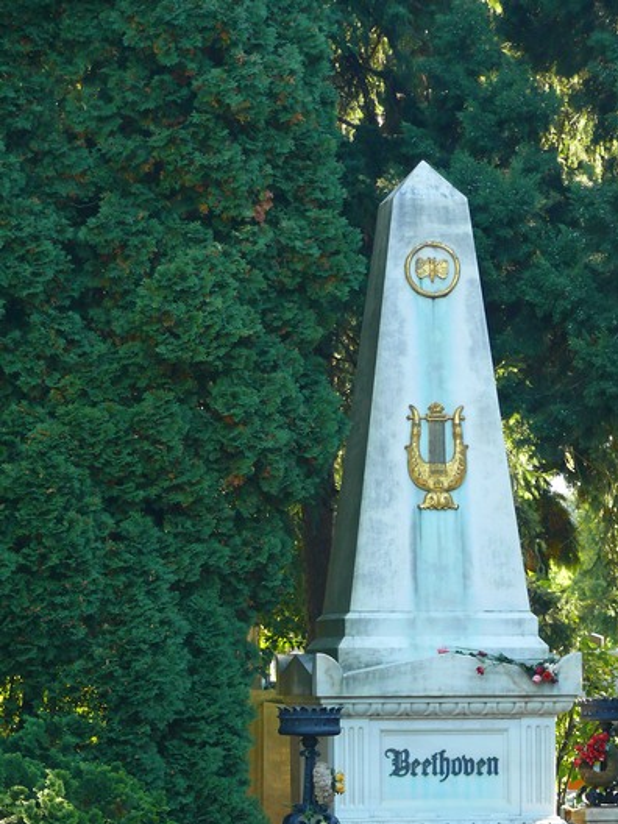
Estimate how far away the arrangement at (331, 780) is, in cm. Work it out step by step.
Endpoints: (326, 762), (326, 806)
True size ~ 20.5 cm
Apparent size = 806 - 762 = 44 px
Focal length ~ 3850 px
Depth = focal length * true size / apparent size = 3850 * 20.5 / 44 = 1793.8 cm
